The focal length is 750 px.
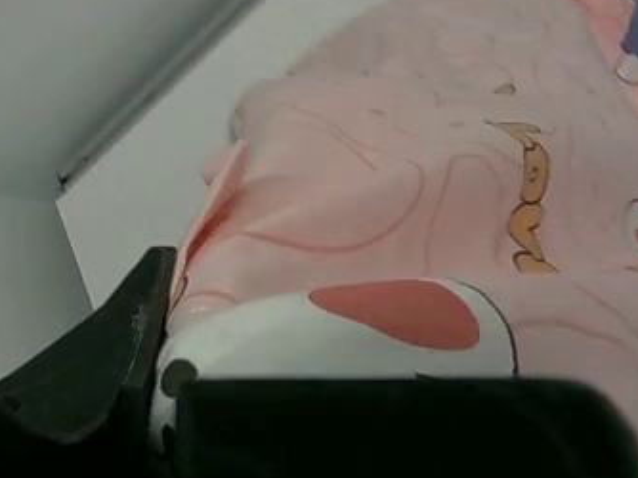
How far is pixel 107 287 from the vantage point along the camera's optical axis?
0.73 meters

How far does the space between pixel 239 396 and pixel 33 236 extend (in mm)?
881

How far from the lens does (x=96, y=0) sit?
635 mm

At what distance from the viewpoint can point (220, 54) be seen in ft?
2.17

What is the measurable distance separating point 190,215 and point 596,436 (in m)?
0.65

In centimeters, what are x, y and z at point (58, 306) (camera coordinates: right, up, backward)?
(-29.4, -7.8, -82.0)

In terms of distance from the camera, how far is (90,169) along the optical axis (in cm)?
76.0

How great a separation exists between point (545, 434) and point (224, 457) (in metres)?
0.01

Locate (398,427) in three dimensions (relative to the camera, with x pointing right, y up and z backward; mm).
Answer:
(3, -8, -35)

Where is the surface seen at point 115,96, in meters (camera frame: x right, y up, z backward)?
(-0.216, 0.151, -0.768)

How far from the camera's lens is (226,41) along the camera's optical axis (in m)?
0.66

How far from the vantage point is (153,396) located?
0.08m

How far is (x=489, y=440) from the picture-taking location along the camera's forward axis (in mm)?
35

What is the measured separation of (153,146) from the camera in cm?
70.2

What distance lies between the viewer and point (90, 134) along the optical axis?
0.81 metres

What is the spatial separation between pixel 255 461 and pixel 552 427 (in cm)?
1.3
